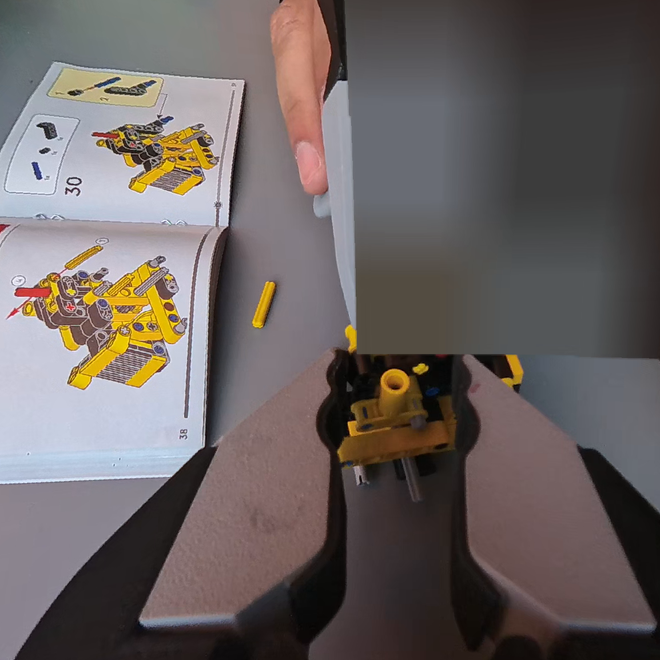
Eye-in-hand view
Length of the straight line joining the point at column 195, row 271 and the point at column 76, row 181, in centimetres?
About 9.0 cm.
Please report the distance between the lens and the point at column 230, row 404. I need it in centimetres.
About 18.4 cm.
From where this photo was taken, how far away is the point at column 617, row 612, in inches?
About 2.1 in.
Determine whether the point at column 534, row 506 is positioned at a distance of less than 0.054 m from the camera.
No.
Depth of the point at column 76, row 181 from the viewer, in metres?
About 0.246 m.
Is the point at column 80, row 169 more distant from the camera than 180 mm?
Yes.
